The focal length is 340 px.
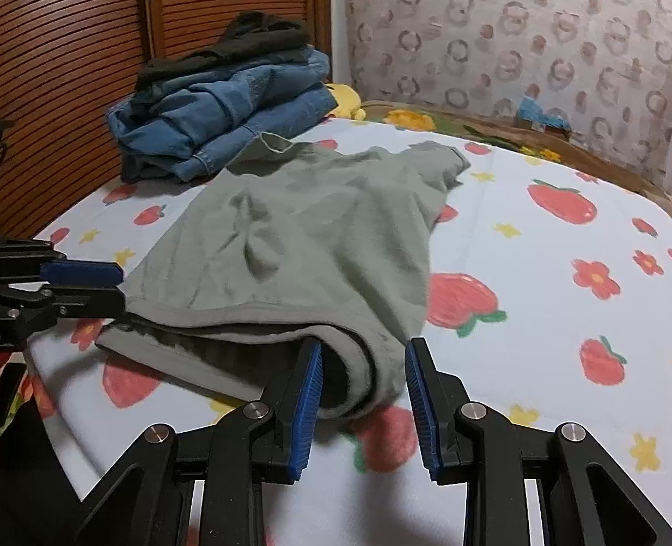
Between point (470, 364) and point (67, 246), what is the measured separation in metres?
0.37

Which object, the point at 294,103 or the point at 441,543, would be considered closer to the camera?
the point at 441,543

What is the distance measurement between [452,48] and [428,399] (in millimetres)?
2141

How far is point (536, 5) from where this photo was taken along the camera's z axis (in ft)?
3.87

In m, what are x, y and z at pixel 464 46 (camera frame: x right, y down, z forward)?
(0.715, -1.311, 1.575)

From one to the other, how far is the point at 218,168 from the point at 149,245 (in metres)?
0.12

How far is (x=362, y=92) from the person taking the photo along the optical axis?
213.5cm

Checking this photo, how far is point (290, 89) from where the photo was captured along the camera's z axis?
0.40 m

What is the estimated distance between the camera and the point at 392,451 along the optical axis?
13.2 cm

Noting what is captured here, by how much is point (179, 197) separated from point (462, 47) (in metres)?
1.96

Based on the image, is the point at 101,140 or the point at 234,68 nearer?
the point at 234,68

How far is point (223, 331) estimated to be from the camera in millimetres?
153

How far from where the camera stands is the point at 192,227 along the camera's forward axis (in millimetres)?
241

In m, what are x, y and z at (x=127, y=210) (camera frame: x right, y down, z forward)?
(-0.227, -0.065, 0.318)

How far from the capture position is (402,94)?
78.54 inches

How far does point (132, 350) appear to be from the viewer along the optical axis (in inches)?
6.57

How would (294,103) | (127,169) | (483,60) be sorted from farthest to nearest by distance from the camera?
(483,60) → (294,103) → (127,169)
